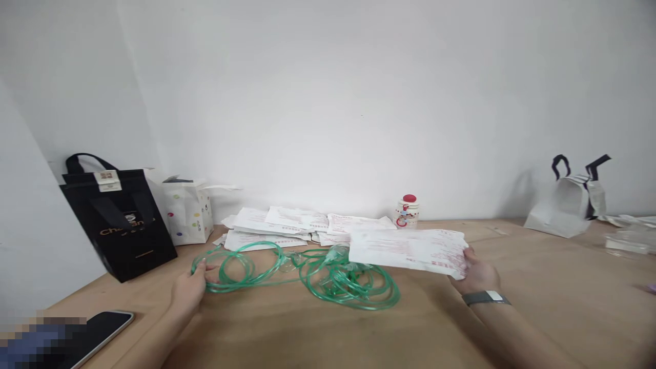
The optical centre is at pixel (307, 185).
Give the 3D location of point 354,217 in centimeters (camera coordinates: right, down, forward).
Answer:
(19.1, 17.3, 65.1)

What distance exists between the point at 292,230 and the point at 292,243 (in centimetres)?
5.9

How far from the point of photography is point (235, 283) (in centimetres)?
35.3

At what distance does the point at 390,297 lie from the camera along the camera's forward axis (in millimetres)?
325

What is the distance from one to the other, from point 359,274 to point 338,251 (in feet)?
0.31

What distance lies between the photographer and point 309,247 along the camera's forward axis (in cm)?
49.7

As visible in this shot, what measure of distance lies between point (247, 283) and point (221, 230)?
33.7 centimetres

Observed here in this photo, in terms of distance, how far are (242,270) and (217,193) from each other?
397mm

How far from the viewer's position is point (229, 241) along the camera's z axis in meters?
0.49

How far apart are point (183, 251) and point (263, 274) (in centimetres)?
28.4

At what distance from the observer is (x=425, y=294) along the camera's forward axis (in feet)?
1.08

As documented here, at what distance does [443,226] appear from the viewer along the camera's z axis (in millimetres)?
648

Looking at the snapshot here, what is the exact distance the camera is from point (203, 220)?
51.3 centimetres

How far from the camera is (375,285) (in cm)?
35.2

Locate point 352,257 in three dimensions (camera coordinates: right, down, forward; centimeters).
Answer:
(9.2, 19.5, 32.8)

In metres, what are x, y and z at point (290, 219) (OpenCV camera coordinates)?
(-0.055, 0.147, 0.534)

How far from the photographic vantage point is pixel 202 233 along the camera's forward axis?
51.1 centimetres

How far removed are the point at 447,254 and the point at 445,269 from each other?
0.157ft
